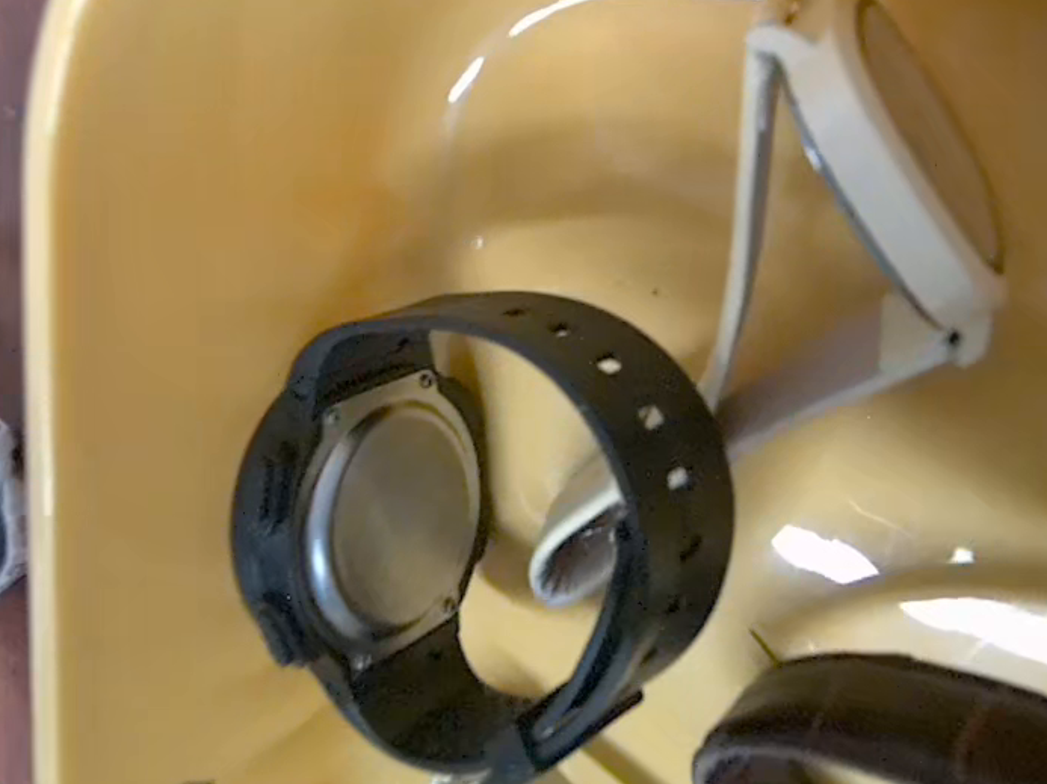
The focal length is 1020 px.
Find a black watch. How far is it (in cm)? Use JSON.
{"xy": [358, 490], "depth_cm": 14.5}
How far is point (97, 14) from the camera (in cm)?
11.2
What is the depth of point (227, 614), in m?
0.158
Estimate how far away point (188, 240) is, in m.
0.137
